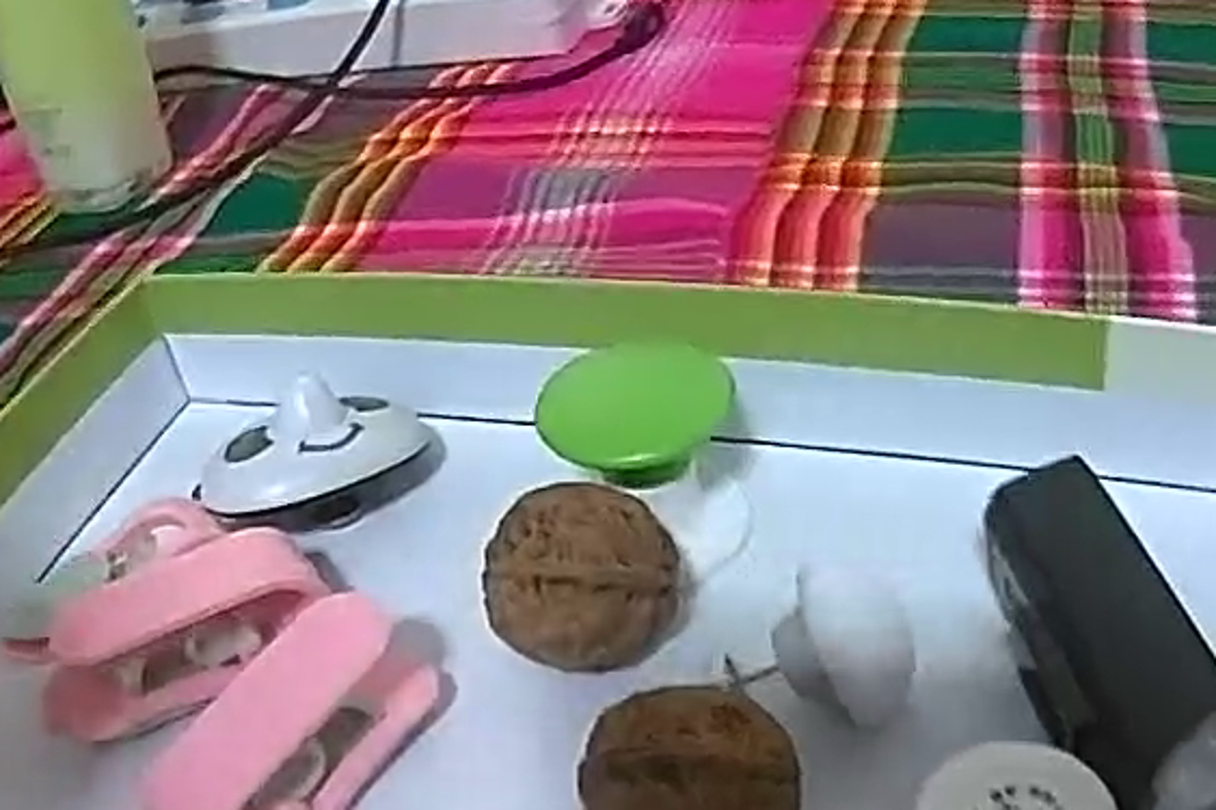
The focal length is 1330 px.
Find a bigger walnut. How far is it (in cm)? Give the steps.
Position in the image: (586, 579)
Edges: (484, 576), (683, 576)
Apparent size = 683 − 484 = 199 px
Real size ≈ 3.1 cm
Depth = focal length × real size ÷ apparent size = 1330 × 3.1 ÷ 199 = 20.7 cm
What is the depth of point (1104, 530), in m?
0.18
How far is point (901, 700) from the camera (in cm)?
19.2
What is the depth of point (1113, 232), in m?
0.29
